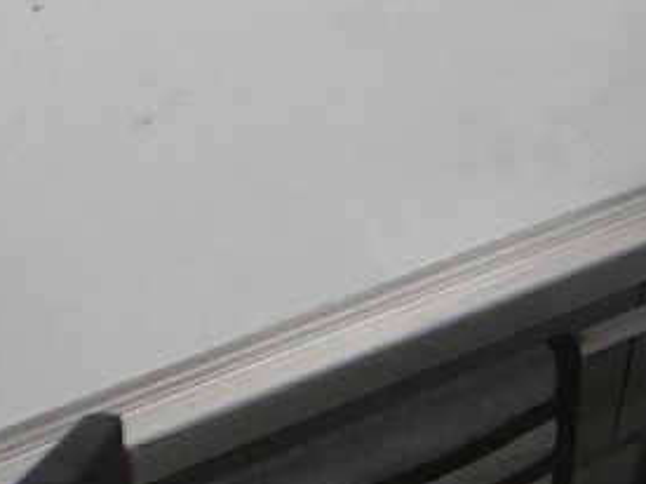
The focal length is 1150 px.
[request] How far does the camera sit from the surface at 294,290?
A: 20 inches
B: 31 inches
C: 13 inches
[reply] C
[request] For this image, determine the depth of the surface at 525,426.
A: 37 inches
B: 19 inches
C: 13 inches
D: 26 inches
[reply] B
[request] Has the surface at 236,407 got more than 22 inches of space between it and the camera?
A: Yes
B: No
[reply] B
[request] Taking depth into account, what's the distance between the surface at 278,325 and the surface at 236,407? A rough figure will do.
[reply] 1 inch.
[request] Checking: how far is the surface at 278,325 from my camera right now?
A: 13 inches
B: 4 inches
C: 7 inches
[reply] A
[request] What's the camera's distance to the surface at 15,323?
A: 22 inches
B: 12 inches
[reply] B
[request] Tell me the distance between the camera and the surface at 151,74.
A: 12 inches
B: 18 inches
[reply] A
